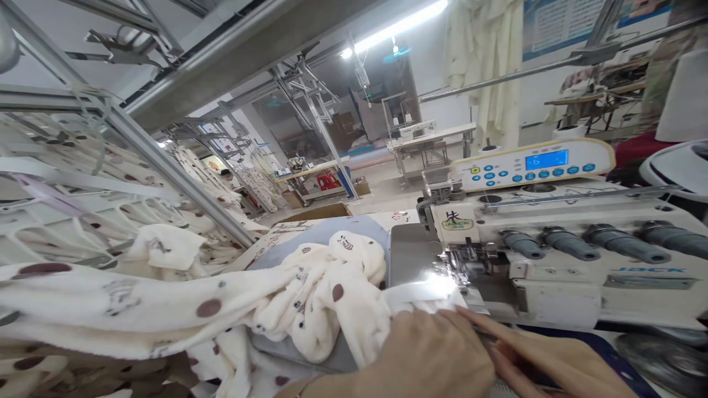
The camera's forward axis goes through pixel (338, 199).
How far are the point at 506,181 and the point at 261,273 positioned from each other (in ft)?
1.539

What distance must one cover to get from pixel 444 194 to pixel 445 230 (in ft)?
0.209

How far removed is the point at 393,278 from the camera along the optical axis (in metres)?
0.287

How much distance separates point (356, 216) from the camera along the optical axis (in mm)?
723

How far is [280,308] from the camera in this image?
300 millimetres

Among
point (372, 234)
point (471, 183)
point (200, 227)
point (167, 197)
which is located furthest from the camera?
point (200, 227)

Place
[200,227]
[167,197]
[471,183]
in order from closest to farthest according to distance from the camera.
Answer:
[471,183], [167,197], [200,227]

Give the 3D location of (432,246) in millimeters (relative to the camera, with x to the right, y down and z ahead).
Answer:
(126, 83, 233)

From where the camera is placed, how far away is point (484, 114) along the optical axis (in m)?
0.804

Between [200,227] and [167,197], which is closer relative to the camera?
[167,197]

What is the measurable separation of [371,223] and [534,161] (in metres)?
0.467

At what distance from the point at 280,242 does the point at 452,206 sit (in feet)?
2.152

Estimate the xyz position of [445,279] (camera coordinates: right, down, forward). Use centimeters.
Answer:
(15.6, 15.5, 25.4)

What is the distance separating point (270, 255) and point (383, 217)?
45.8cm

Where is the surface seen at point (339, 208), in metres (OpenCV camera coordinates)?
(0.002, 0.086, 1.272)

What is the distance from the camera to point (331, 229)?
0.687 metres

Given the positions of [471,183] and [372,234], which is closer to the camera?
[471,183]

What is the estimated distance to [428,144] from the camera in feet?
7.431

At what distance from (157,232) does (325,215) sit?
90.4cm

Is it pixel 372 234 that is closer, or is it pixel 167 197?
pixel 167 197

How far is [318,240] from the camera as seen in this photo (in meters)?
0.617

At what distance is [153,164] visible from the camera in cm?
56.9

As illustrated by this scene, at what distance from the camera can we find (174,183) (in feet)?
1.990
